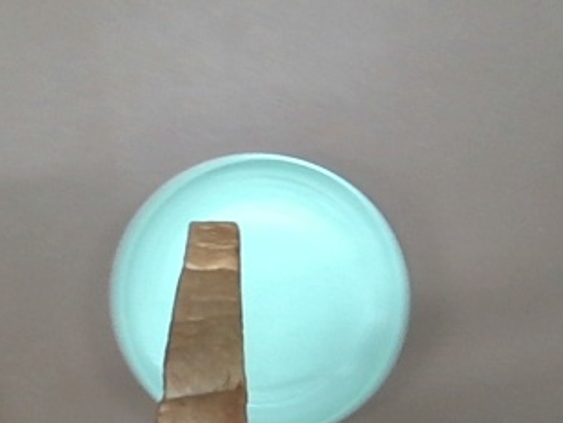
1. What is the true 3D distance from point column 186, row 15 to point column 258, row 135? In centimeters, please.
Roughly 9.5 centimeters.
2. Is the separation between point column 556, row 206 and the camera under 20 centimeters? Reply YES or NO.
NO
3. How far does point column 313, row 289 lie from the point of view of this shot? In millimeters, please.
497 millimeters or so.
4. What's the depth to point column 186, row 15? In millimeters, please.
Estimated at 490 millimeters.
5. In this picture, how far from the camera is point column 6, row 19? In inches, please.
19.3 inches.
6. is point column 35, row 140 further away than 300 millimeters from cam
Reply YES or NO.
YES
